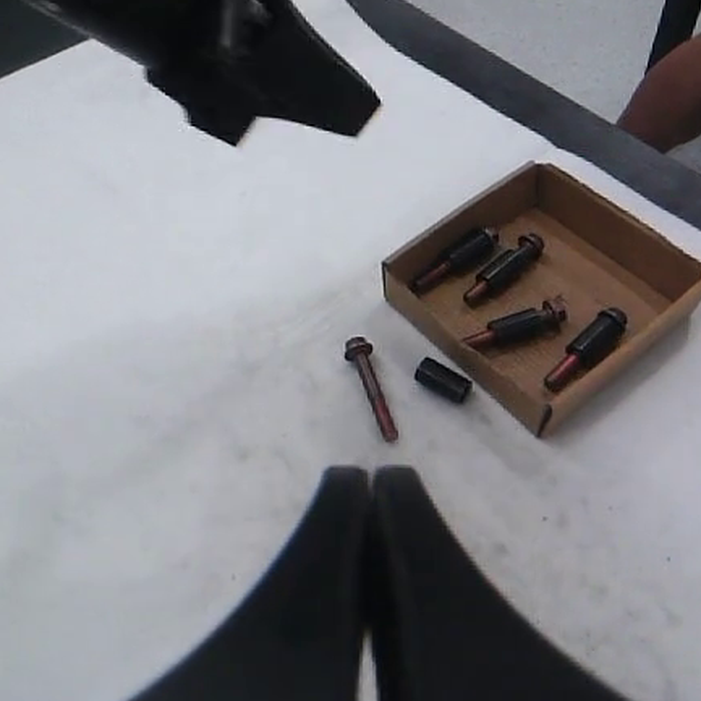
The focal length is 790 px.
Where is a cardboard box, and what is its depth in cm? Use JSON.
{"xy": [604, 259], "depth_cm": 57.1}
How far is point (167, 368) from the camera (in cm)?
52.7
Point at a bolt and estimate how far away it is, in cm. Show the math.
Pixel: (360, 348)
Edges: (354, 337), (385, 441)
Size in pixels = sqrt((385 - 354)^2 + (441 - 337)^2) = 109 px
Real size ≈ 7.2 cm
Distance from the camera = focal length * real size / size in pixels = 790 * 7.2 / 109 = 52.2 cm
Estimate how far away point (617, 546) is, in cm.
44.6
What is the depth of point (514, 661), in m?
0.07
